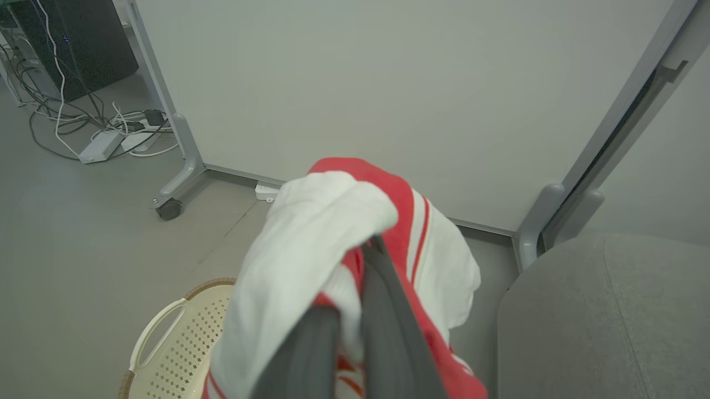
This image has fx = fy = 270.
Query: How far does the camera sit from the surface at (x=311, y=84)? (Unit: cm) Just the number.
Result: 56.8
Query: How far does the camera sit from the surface at (x=207, y=160)? (Unit: cm) Just the number.
Result: 82.8
Query: Pick the farther one: the surface at (x=257, y=56) or the surface at (x=114, y=137).
Result: surface at (x=114, y=137)
Query: Work out which of the surface at (x=308, y=154) and the surface at (x=578, y=52) is closer to the camera.
Result: surface at (x=578, y=52)
Query: Between the surface at (x=311, y=84) and the surface at (x=257, y=56), how far is it? (Unit: cm) Just the number.
Result: 12.7
Query: How much distance separates the camera from the surface at (x=516, y=98)? (Unit: cm) Just the number.
Result: 47.3
Query: What is the direct line distance between the surface at (x=207, y=160) and the surface at (x=114, y=137)? (Unit: cm) Just the number.
Result: 53.2
Query: Work out how far the surface at (x=308, y=154) is from the surface at (x=578, y=52). (Unit: cm) Just the number.
Result: 56.0
